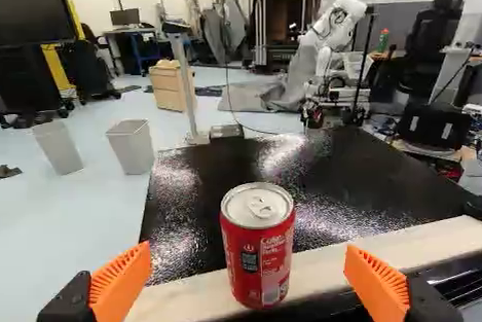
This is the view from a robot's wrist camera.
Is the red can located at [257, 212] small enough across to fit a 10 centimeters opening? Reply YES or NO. YES
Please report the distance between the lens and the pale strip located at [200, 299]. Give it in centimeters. approx. 24.4 centimeters
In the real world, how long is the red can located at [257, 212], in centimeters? approx. 11.2 centimeters
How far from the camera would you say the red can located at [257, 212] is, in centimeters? approx. 17.7 centimeters
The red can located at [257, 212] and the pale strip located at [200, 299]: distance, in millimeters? approx. 126 millimeters
